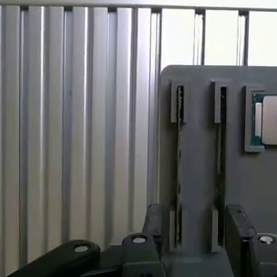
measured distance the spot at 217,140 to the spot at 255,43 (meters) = 0.095
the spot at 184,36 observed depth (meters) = 0.300
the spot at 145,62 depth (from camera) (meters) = 0.306
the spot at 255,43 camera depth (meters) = 0.295
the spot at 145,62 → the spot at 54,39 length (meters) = 0.085
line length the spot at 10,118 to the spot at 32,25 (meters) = 0.087
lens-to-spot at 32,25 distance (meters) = 0.310
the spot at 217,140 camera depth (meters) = 0.297
